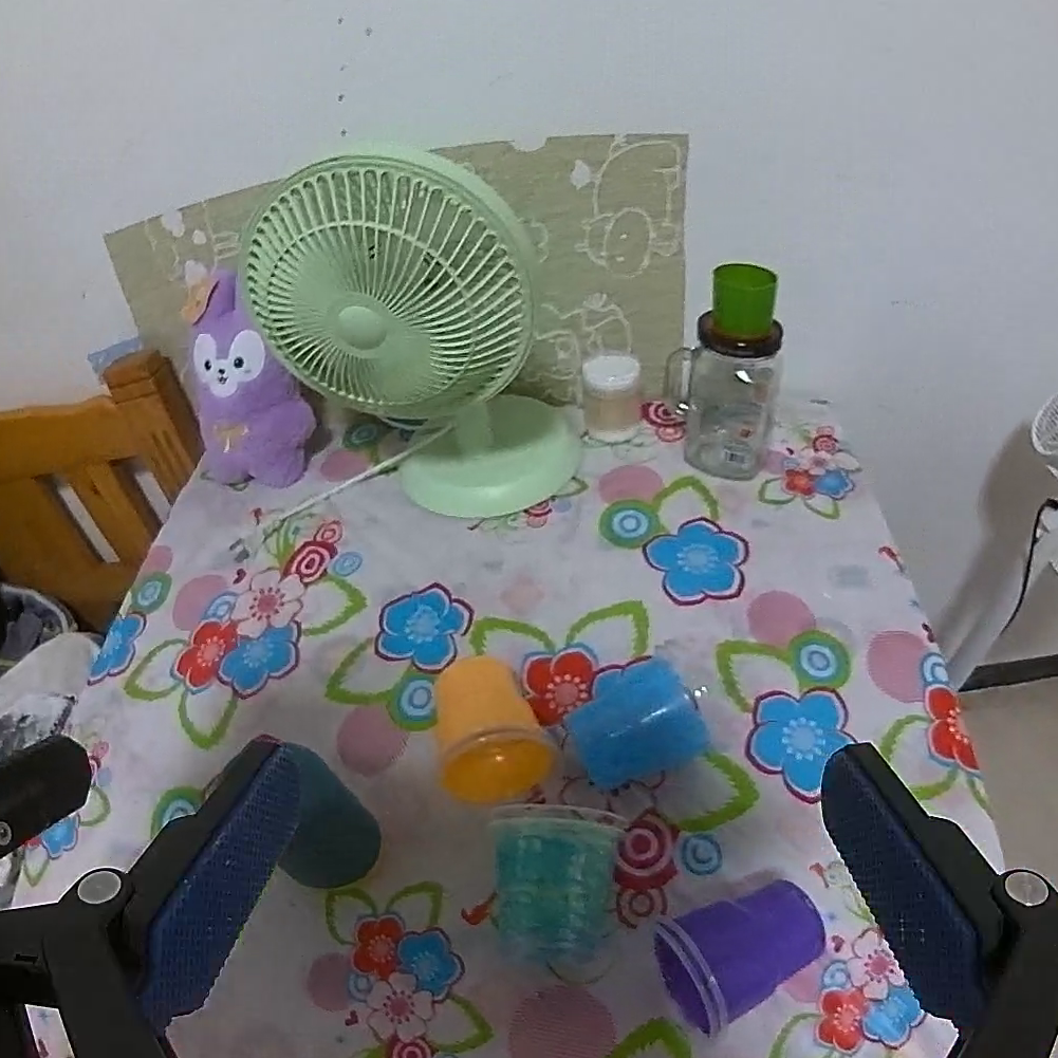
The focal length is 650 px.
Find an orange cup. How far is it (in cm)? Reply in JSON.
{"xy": [487, 731], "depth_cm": 34.9}
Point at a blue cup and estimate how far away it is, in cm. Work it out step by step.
Pixel: (635, 723)
Edges: (573, 751), (694, 699)
Apparent size = √((694 − 573)² + (751 − 699)²) = 132 px
True size ≈ 7.4 cm
Depth = focal length × true size / apparent size = 650 × 7.4 / 132 = 36.4 cm
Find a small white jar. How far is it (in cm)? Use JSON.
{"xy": [611, 395], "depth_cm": 59.1}
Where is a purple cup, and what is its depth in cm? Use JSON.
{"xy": [743, 953], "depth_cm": 26.0}
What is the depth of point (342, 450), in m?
0.662
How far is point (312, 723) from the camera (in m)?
0.439
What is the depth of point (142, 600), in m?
0.535
